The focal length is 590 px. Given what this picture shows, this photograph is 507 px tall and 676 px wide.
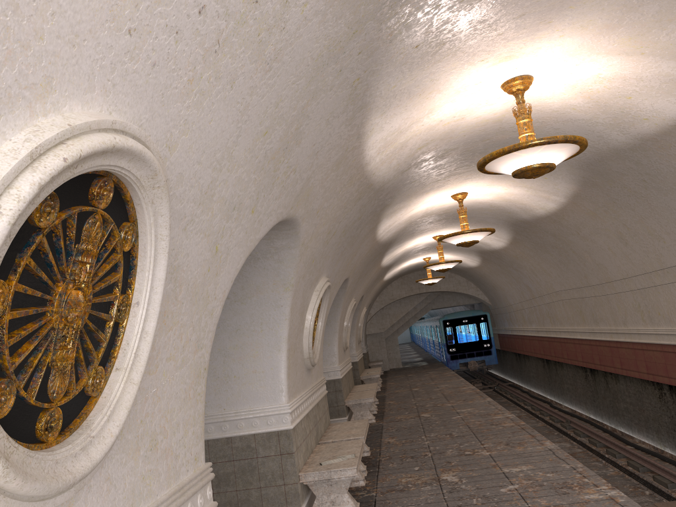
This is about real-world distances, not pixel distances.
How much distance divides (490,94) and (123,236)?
15.0 ft

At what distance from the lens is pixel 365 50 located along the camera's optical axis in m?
3.62

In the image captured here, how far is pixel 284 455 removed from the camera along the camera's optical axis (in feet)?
19.8

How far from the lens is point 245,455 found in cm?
606

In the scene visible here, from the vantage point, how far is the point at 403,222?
11166 millimetres

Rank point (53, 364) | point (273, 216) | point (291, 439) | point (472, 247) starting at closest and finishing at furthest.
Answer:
point (53, 364) < point (273, 216) < point (291, 439) < point (472, 247)

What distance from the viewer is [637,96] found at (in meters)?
5.79

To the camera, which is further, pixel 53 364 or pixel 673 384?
pixel 673 384

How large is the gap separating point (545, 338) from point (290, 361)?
12.8 metres

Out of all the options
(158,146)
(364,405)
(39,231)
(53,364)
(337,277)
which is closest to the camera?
(39,231)

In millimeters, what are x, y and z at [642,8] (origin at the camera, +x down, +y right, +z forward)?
(-1834, 2279, 4379)

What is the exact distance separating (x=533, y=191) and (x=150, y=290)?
8657 mm

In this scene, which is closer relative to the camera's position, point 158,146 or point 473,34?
point 158,146

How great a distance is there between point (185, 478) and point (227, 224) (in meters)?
1.37

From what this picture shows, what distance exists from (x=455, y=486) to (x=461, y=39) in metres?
4.80

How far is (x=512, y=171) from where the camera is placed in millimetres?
5480

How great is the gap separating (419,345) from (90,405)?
157 ft

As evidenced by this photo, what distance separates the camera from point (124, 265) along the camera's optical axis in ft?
7.87

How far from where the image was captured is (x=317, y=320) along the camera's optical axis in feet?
26.7

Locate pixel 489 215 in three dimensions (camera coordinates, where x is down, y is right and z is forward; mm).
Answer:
(-804, 3208, 12394)

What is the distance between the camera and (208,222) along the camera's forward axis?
3.02 m

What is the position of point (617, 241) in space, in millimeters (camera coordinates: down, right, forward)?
(-204, 4669, 9776)

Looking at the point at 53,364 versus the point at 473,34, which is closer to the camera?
the point at 53,364
